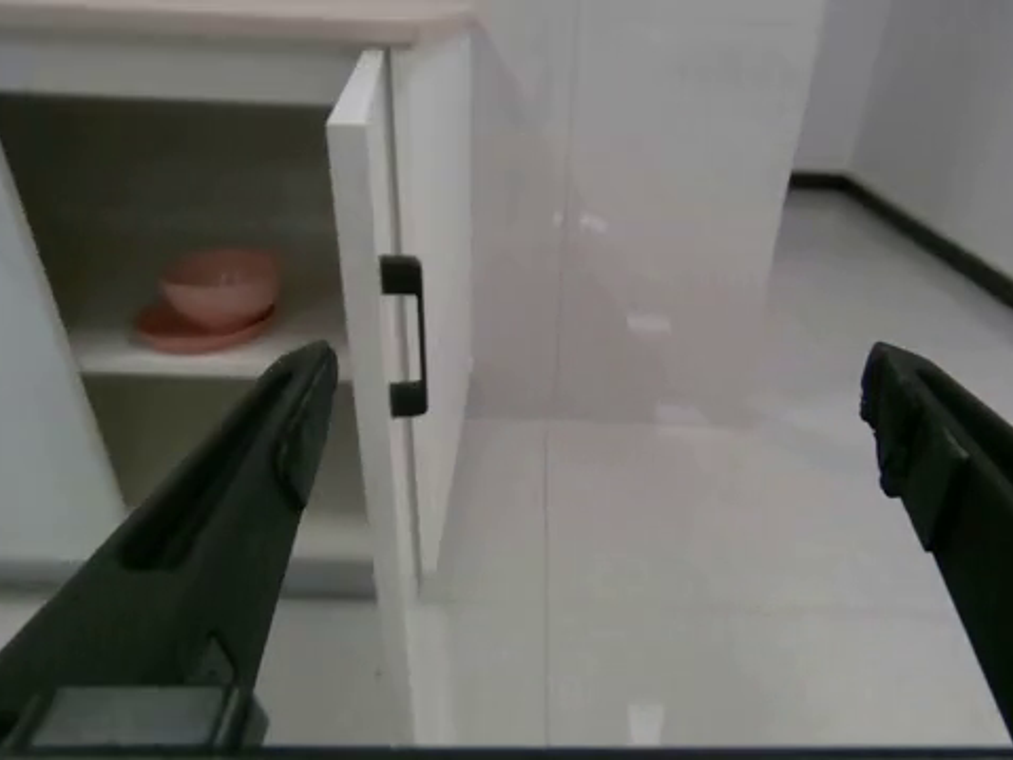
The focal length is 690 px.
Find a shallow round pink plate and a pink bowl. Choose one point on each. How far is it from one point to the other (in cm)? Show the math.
Shallow round pink plate: pixel (167, 330), depth ≈ 82.9 cm
Pink bowl: pixel (218, 286), depth ≈ 88.3 cm
Difference in the image plane ≈ 7.1 cm
Depth difference = 88.3 - 82.9 = 5.4 cm
Total distance = √(difference in the image plane² + depth difference²) = √(7.1² + 5.4²) = 8.9 cm
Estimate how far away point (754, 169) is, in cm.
126.1
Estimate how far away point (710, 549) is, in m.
1.129
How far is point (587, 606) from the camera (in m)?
1.018
